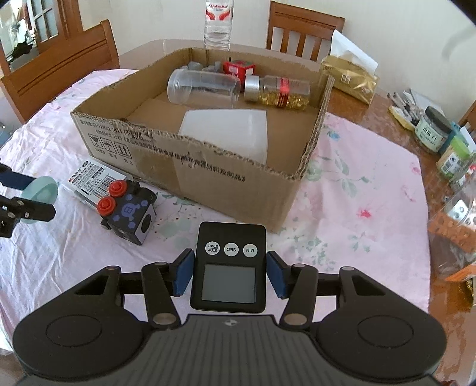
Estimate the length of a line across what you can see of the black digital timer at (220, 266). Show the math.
True size ≈ 4.1 cm
Opposite edges: (194, 265), (265, 269)
Apparent size = √((265 - 194)² + (269 - 265)²) = 71 px
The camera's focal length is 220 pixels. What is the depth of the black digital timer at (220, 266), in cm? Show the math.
Depth = focal length × true size / apparent size = 220 × 4.1 / 71 = 12.7 cm
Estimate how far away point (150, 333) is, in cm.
5.0
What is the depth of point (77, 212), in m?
0.199
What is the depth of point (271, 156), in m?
0.234
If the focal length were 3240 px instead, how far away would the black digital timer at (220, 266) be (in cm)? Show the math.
Depth = focal length × true size / apparent size = 3240 × 4.1 / 71 = 187.1 cm
